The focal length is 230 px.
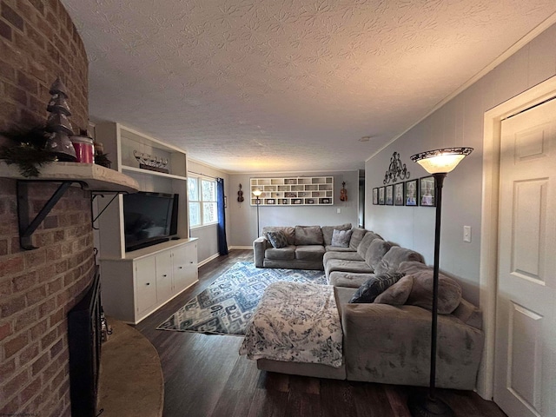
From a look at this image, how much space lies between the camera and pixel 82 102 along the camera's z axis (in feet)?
4.11

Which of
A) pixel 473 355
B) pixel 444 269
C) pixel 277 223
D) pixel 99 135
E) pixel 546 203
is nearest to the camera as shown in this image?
pixel 546 203

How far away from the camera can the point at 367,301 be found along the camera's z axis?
1974 millimetres

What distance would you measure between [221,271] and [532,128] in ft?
15.2

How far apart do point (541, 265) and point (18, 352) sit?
7.83ft

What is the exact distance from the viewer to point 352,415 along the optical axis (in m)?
1.56

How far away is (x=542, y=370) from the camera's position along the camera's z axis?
4.26 feet

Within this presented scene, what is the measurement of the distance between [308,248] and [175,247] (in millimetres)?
2685

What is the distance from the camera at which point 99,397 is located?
1.23 metres

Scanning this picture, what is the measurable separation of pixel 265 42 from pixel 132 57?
32.2 inches

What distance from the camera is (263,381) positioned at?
186 cm

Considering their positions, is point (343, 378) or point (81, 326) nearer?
point (81, 326)

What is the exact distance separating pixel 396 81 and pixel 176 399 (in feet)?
9.29

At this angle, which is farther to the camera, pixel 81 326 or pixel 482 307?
pixel 482 307

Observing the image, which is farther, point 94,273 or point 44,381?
point 94,273

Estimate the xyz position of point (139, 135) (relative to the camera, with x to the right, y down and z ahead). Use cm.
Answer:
(-176, -92, 297)

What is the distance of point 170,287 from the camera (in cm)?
340

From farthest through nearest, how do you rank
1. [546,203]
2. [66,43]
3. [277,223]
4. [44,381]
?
[277,223]
[546,203]
[66,43]
[44,381]

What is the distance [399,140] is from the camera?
3.23m

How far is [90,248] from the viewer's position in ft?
4.40

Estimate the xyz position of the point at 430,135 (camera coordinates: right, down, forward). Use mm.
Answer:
(1552, -738, 2379)

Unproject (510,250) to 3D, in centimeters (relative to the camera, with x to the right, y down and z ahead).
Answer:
(149, 27, 150)

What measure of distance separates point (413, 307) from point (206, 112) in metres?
2.49
